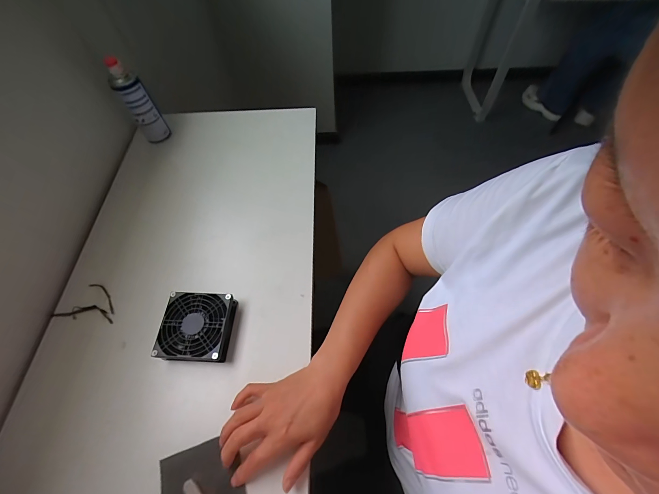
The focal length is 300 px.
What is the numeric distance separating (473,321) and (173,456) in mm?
385

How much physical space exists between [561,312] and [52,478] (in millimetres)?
581

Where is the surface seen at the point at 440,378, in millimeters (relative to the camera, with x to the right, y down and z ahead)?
(105, 124, 283)

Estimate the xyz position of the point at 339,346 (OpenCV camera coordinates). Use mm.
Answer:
(13, 131, 394)

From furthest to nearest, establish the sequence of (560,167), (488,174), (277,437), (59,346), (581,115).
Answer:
1. (488,174)
2. (581,115)
3. (59,346)
4. (277,437)
5. (560,167)

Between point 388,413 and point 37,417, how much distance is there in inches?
20.32

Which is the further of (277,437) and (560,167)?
(277,437)

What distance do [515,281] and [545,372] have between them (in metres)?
0.070

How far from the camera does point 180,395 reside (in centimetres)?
40.3

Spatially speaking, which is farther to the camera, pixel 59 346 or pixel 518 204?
pixel 59 346

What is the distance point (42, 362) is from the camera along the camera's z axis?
17.22 inches

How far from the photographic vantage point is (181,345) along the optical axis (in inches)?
16.02

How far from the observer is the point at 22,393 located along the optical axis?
42.0cm

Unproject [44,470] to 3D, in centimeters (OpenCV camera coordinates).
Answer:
(-35.8, 28.1, 37.7)

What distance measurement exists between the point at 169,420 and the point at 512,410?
0.396m

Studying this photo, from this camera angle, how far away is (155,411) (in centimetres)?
39.7

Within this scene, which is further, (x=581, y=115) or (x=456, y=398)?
(x=581, y=115)

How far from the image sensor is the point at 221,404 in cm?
39.7

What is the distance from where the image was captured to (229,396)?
40.1 centimetres

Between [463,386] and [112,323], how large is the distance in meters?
0.482

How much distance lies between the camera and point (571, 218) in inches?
8.57

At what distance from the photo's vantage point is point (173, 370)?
415mm

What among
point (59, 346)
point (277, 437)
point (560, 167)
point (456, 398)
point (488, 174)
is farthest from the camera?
point (488, 174)
